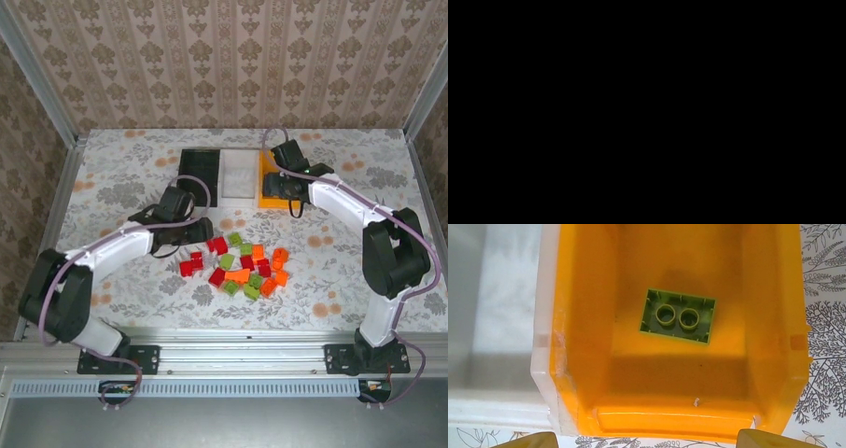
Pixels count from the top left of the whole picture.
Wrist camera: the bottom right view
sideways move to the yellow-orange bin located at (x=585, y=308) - Left by 35 millimetres.
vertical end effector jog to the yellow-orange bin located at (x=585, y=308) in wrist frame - Up by 17 millimetres.
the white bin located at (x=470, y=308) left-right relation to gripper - Left.
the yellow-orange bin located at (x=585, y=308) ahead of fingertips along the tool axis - 86 millimetres.
